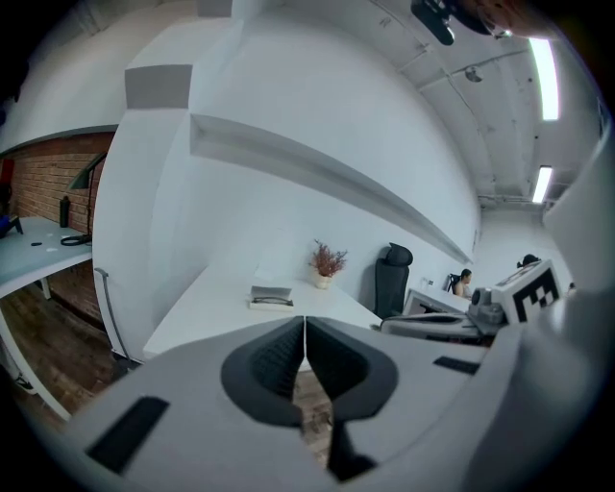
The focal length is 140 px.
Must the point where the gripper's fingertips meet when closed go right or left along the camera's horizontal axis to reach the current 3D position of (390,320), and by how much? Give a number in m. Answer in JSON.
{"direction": "right", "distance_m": 0.081}

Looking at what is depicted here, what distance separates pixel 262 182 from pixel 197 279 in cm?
57.6

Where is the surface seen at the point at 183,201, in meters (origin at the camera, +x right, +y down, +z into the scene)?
(-0.634, -0.228, 0.592)

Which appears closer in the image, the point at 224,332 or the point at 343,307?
the point at 224,332

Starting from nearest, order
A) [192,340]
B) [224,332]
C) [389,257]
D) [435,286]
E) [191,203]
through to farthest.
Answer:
[192,340], [224,332], [191,203], [389,257], [435,286]

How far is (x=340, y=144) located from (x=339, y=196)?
0.325m

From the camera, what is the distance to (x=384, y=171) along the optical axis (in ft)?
2.763

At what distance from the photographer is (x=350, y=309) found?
638mm

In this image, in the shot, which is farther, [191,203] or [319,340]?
[191,203]

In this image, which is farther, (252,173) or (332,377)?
(252,173)

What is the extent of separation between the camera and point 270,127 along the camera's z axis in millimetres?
555

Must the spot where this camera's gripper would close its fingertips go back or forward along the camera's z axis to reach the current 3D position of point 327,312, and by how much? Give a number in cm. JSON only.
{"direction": "forward", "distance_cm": 45.4}

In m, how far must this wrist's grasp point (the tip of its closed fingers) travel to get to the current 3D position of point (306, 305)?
0.522

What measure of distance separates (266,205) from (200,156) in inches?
17.79

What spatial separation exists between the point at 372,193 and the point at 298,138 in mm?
689

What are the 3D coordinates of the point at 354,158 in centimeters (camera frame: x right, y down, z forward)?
(27.0, -50.6, 74.0)

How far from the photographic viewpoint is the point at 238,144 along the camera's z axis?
0.647 m

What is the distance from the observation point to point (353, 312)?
0.613 meters

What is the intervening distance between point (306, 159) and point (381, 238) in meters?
0.838

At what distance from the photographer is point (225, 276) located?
63.9 centimetres

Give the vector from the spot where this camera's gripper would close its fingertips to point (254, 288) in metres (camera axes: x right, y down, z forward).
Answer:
(-0.205, 0.108, 0.402)

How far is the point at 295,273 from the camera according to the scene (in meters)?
0.884

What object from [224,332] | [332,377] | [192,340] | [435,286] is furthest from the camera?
[435,286]

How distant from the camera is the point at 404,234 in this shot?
124.5 centimetres

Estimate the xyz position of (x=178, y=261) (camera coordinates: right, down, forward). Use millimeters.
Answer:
(-689, 86, 624)

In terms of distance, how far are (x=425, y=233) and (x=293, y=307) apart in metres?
1.729

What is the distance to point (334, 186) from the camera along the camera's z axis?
897 mm
